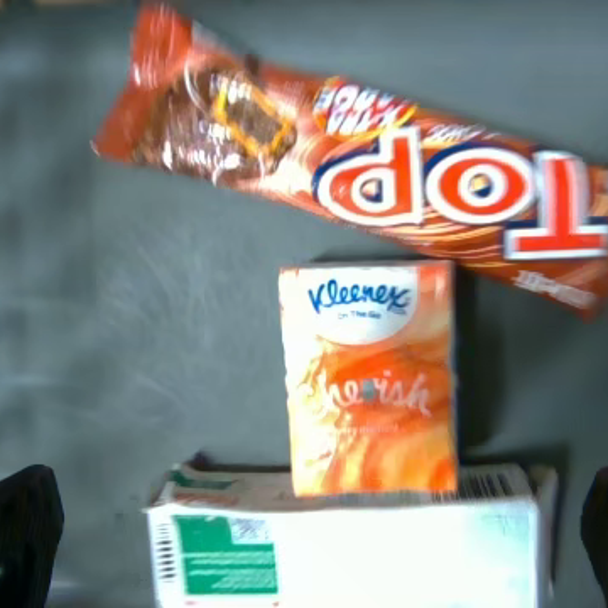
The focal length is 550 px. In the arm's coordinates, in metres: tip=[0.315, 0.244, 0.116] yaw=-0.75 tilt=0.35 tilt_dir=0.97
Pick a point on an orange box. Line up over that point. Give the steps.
Orange box: at (367, 313)
Where the gripper would land: (325, 388)
Gap right in the picture ≈ 0.012 m
Gap up in the picture ≈ 0.024 m
Picture right, in the arm's axes = (cos(yaw), sin(yaw)) = (cos(-0.75), sin(-0.75)) = (0.732, -0.682)
Picture up, in the arm's axes = (-sin(yaw), cos(yaw)) = (0.682, 0.732)
Move = gap right * picture right + gap up * picture up = 0.012 * (0.732, -0.682) + 0.024 * (0.682, 0.732) = (0.025, 0.009) m
New position = tip + move = (0.315, 0.244) + (0.025, 0.009) = (0.340, 0.253) m
Distance to move = sqrt(0.025^2 + 0.009^2) = 0.027 m
Already lined up (within 0.02 m)? 0.027 >= 0.02, so no
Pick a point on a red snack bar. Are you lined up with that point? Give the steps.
Red snack bar: at (325, 144)
Where the gripper would land: (325, 388)
Gap right in the picture ≈ -0.001 m
Gap up in the picture ≈ 0.074 m
Picture right, in the arm's axes = (cos(yaw), sin(yaw)) = (cos(-0.75), sin(-0.75)) = (0.732, -0.682)
Picture up, in the arm's axes = (-sin(yaw), cos(yaw)) = (0.682, 0.732)
Move = gap right * picture right + gap up * picture up = -0.001 * (0.732, -0.682) + 0.074 * (0.682, 0.732) = (0.050, 0.055) m
New position = tip + move = (0.315, 0.244) + (0.050, 0.055) = (0.365, 0.299) m
Distance to move = sqrt(0.050^2 + 0.055^2) = 0.074 m
Lined up (within 0.02 m)? 0.074 >= 0.02, so no
